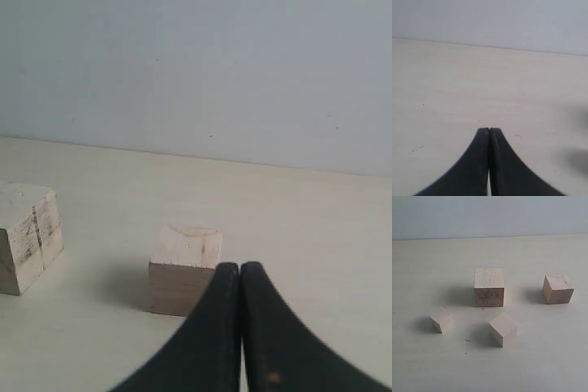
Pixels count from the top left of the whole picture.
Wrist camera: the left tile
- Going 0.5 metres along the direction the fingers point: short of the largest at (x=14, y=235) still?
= No
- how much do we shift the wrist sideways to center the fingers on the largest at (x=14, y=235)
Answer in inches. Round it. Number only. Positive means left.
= +8
